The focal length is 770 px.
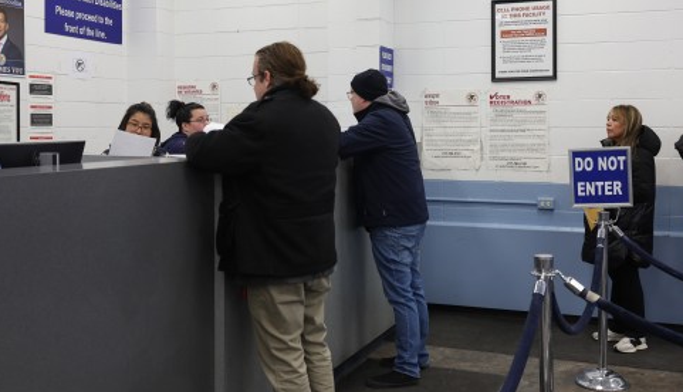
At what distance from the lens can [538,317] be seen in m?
2.34

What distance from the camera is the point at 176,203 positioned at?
2639 mm

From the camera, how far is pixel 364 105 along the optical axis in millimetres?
3895

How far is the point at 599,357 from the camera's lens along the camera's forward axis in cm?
406

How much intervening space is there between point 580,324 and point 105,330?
1675 millimetres

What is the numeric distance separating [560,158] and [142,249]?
3410 mm

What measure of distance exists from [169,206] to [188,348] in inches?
20.4

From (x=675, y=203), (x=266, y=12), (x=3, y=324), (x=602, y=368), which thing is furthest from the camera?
(x=266, y=12)

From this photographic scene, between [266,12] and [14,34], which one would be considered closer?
[14,34]

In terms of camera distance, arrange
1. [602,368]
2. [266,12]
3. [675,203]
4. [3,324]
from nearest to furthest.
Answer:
1. [3,324]
2. [602,368]
3. [675,203]
4. [266,12]

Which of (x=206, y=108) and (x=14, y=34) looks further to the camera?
(x=206, y=108)

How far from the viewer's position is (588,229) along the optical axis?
476cm

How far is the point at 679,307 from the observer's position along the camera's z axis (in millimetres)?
4883

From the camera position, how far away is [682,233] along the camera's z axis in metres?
4.87

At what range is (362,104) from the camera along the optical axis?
3895 mm

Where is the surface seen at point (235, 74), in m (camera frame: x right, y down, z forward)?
(-0.82, -0.93, 5.94)

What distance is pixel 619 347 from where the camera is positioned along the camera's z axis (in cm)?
454

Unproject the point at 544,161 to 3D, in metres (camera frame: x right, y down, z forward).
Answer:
(1.36, -0.23, 5.17)

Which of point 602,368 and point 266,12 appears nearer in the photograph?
point 602,368

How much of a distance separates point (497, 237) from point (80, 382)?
3.60 m

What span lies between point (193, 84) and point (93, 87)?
0.79 metres

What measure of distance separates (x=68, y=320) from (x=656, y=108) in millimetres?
3997

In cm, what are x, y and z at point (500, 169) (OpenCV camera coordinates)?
(109, -18, 529)
